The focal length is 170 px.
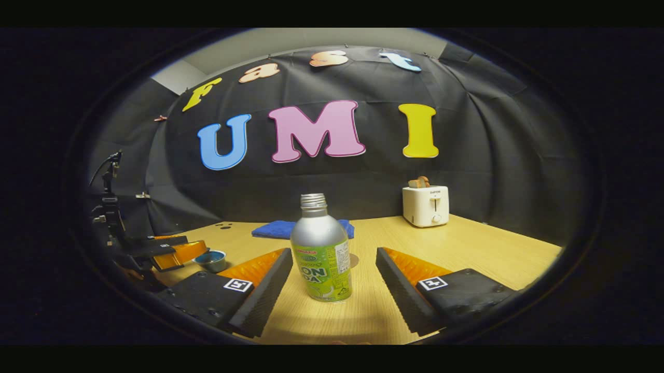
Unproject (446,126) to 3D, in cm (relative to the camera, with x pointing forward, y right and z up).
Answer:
(55.2, 53.4, 39.0)

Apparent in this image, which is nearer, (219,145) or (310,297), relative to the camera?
(310,297)

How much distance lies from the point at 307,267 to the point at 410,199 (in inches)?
19.42

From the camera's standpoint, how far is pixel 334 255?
17.5 cm

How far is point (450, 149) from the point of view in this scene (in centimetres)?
57.7

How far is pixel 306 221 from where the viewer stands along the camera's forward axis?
0.179 metres

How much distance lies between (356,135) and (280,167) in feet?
1.089

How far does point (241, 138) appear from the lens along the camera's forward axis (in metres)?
0.630

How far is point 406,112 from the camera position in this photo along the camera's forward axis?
56.1 cm

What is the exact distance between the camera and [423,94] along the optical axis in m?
0.528

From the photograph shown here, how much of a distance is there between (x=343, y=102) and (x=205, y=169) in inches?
29.28

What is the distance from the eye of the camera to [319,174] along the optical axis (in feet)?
2.149

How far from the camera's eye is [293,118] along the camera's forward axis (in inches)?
23.55

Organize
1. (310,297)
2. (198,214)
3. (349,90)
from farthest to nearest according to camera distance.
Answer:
1. (198,214)
2. (349,90)
3. (310,297)

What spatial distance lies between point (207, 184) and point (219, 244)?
43.7 cm

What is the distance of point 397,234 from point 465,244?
0.207m

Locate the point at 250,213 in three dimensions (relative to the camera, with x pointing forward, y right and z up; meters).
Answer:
(0.729, -0.357, -0.056)

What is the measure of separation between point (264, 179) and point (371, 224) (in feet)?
1.562

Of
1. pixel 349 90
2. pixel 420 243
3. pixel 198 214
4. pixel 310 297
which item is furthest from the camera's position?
pixel 198 214

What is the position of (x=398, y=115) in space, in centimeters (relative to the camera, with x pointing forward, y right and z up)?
(56.9, 28.7, 40.6)

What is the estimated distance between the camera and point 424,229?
0.473 m

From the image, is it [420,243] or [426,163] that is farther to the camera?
[426,163]

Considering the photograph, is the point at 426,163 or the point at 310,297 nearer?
the point at 310,297
